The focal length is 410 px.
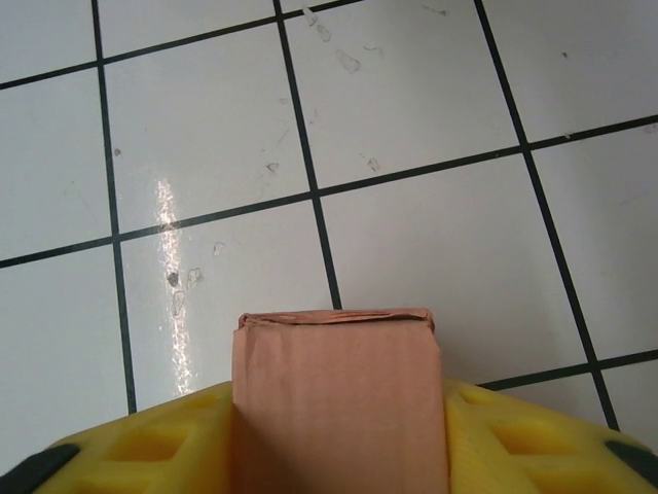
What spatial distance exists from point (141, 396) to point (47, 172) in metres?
0.125

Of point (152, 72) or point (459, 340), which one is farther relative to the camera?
point (152, 72)

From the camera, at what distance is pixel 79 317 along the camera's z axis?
191mm

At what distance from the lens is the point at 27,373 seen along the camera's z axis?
7.43 inches

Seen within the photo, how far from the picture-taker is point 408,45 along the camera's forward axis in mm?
203

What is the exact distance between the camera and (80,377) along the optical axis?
186 millimetres

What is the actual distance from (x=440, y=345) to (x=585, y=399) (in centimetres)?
6.2

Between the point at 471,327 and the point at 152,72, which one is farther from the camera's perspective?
the point at 152,72

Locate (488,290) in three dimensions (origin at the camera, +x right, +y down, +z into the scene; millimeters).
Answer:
(70, 17, 177)

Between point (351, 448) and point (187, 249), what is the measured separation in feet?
0.464

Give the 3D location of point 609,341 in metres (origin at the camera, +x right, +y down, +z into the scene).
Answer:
(0.118, 0.038, 0.169)

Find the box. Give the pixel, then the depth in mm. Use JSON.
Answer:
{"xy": [335, 360], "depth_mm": 80}

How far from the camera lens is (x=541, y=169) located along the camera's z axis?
0.185 m

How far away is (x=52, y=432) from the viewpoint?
0.181 meters

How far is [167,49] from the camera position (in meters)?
0.214

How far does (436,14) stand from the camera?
0.670ft

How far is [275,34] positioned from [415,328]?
0.189m
